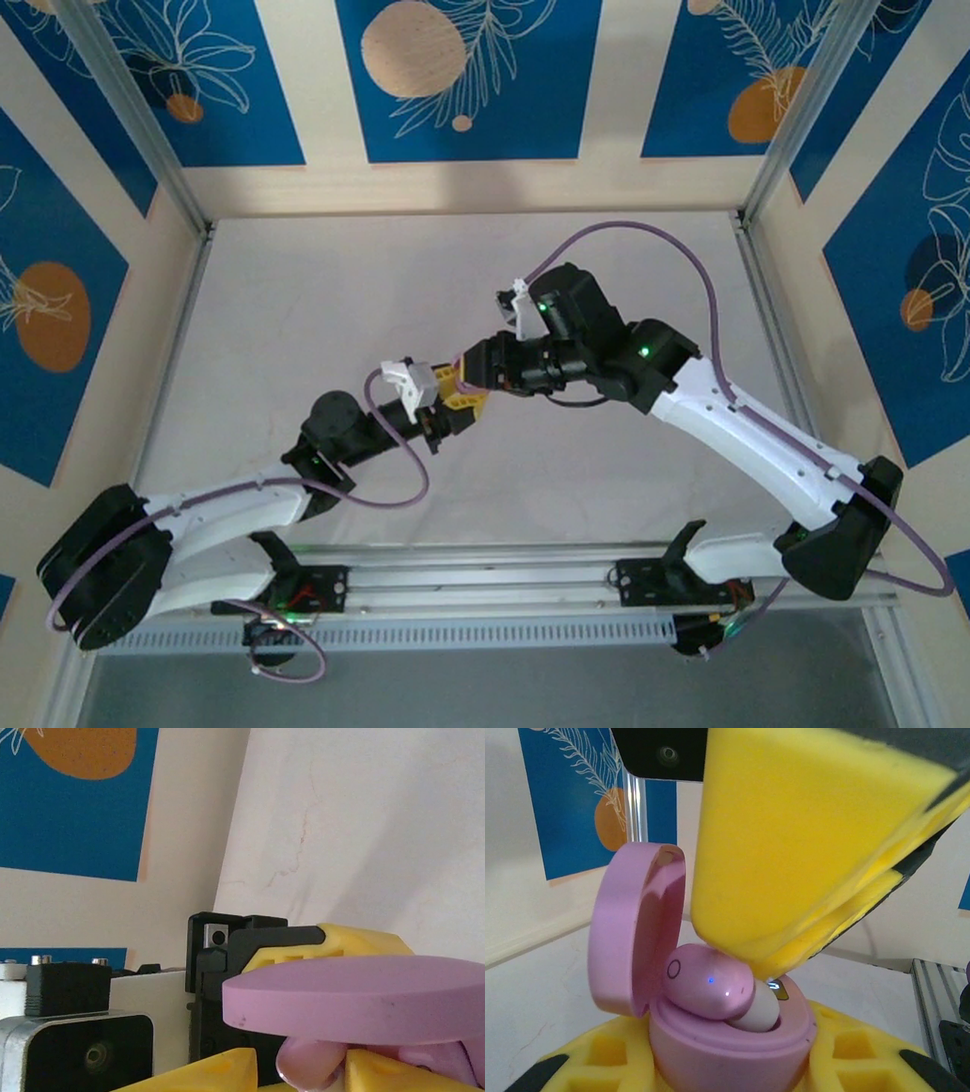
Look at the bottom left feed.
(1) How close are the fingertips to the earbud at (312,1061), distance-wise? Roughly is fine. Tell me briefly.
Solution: approx 12 mm
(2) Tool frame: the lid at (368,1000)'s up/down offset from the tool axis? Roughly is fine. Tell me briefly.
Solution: Looks like 38 mm up.
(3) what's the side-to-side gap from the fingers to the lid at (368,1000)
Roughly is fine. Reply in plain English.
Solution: 10 mm to the right to line up with the lid at (368,1000).
